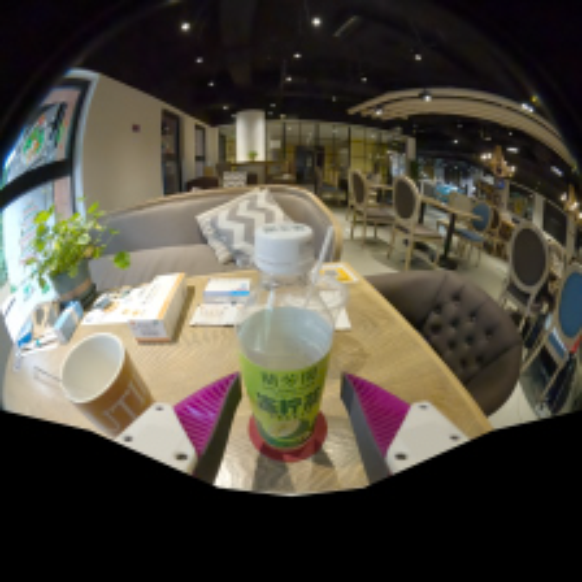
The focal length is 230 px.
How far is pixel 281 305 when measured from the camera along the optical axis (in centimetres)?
11.4

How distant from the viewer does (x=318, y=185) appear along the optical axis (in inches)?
211.21

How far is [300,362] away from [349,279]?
448mm

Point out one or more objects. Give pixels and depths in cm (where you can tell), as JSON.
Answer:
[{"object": "grey padded chair", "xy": [468, 331], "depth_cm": 54.9}, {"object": "small red disc", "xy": [289, 453], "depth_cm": 19.6}, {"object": "brown paper cup", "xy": [105, 380]}, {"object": "potted plant", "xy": [58, 253]}, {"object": "wooden table", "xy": [417, 352], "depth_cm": 32.5}, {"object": "clear plastic bottle", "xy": [287, 326]}]

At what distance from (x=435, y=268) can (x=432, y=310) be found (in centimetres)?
211.2

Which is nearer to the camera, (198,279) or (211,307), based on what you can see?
(211,307)

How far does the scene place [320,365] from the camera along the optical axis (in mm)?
129

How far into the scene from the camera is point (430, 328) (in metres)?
0.731

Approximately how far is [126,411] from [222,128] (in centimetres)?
690.2

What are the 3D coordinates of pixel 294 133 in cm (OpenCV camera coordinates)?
(6.3, -412.7, 497.2)

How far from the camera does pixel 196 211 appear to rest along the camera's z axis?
1.272 meters

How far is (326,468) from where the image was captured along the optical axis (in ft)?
0.586

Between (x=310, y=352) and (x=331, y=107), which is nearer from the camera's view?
(x=310, y=352)

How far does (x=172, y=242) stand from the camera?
1.298 m

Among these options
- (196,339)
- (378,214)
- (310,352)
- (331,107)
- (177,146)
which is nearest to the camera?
(310,352)

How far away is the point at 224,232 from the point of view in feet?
3.686

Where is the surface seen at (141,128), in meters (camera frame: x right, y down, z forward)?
(-1.919, -2.050, 1.770)

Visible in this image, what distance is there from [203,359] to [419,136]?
7775mm
